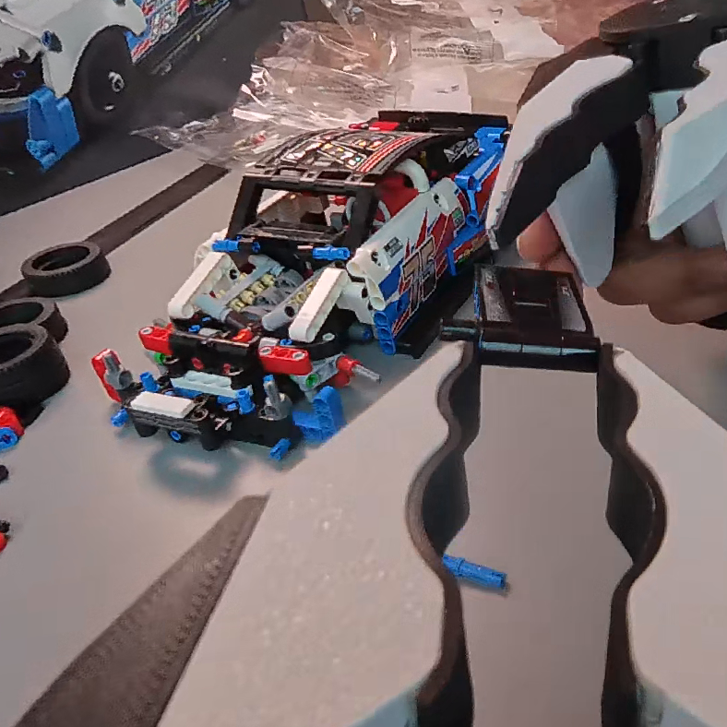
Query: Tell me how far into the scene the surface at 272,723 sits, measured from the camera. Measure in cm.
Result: 6.9
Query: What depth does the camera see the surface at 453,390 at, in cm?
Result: 11.8
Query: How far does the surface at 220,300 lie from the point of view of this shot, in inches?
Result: 14.1
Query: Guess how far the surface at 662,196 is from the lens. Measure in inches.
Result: 6.2
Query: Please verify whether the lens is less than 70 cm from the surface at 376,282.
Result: Yes.
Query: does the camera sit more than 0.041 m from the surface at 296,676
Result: Yes.
